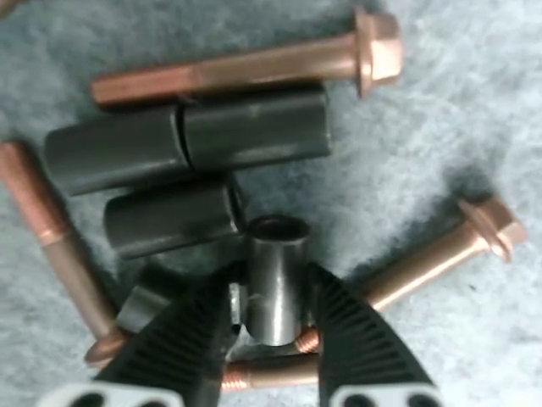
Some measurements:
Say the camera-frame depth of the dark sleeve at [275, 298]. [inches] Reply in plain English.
It's about 4.0 in away.
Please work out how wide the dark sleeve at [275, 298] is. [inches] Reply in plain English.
Probably around 0.7 in.
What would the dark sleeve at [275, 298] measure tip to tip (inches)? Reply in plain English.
1.4 in or so.
